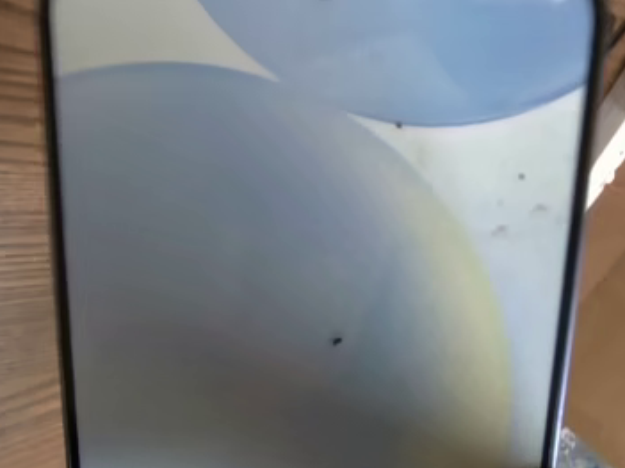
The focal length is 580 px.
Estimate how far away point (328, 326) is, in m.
0.08
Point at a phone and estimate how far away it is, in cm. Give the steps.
Location: (321, 146)
Edge pixels: (59, 316), (572, 316)
Apparent span = 572 − 59 = 513 px
True span ≈ 7.2 cm
Depth = focal length × true span / apparent span = 580 × 7.2 / 513 = 8.1 cm
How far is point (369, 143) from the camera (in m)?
0.08
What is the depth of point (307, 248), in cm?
7.9
